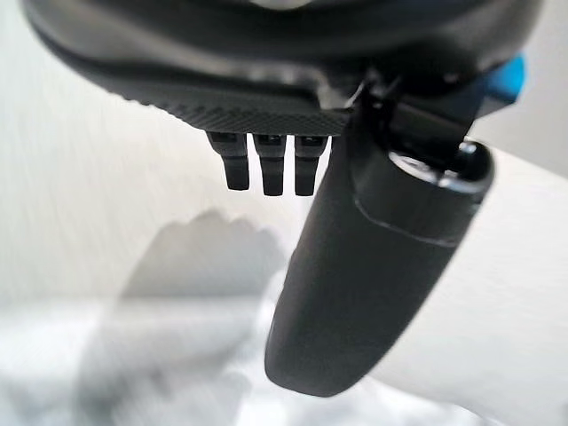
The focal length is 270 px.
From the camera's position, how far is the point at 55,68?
0.208 metres

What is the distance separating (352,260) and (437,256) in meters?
0.020

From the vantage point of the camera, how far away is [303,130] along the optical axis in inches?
2.96

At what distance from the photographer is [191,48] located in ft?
0.157

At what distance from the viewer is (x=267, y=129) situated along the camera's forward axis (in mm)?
75

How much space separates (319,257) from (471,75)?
0.053 m

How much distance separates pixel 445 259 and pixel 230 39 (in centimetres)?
6.7

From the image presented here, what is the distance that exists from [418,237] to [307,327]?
0.158 feet

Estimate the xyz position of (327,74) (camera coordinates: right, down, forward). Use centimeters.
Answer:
(0.6, -2.9, 5.2)

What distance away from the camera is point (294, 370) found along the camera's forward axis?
105 millimetres

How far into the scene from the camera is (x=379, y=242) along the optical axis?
0.066m

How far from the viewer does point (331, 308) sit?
0.082m

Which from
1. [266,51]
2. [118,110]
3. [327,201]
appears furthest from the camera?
[118,110]

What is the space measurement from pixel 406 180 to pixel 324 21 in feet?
0.108

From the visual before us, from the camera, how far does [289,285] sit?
89 millimetres

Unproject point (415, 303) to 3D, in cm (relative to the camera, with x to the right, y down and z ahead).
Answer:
(3.4, 2.3, 7.7)

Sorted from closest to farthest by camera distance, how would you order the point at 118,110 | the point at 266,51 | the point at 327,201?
the point at 266,51 → the point at 327,201 → the point at 118,110

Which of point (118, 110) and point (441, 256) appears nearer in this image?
point (441, 256)

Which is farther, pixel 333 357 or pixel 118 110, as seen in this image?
pixel 118 110

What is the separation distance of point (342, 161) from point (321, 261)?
0.028 m

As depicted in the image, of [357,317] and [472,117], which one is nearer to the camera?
[472,117]

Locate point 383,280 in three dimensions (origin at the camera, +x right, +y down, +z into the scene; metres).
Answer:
(0.023, 0.015, 0.072)

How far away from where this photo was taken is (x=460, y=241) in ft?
0.216
